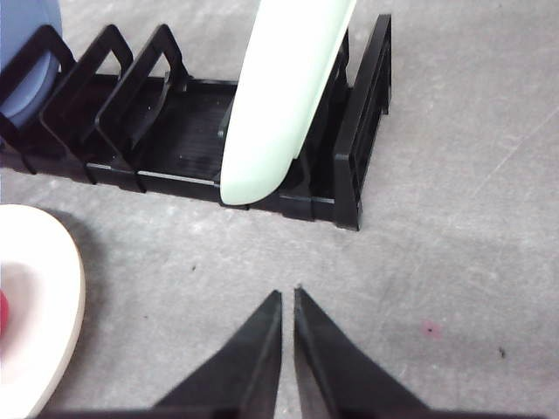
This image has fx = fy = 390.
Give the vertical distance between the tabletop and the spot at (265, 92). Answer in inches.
5.5 inches
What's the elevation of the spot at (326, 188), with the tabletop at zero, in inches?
1.0 inches
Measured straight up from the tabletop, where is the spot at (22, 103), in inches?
1.7 inches
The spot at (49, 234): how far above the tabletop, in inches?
0.7 inches
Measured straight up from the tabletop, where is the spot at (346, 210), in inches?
0.9 inches
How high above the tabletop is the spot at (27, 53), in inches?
2.9 inches
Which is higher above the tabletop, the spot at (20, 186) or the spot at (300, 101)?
The spot at (300, 101)
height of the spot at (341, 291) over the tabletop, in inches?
0.0 inches
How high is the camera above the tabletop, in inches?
9.5 inches
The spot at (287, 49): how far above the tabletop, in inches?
5.9 inches
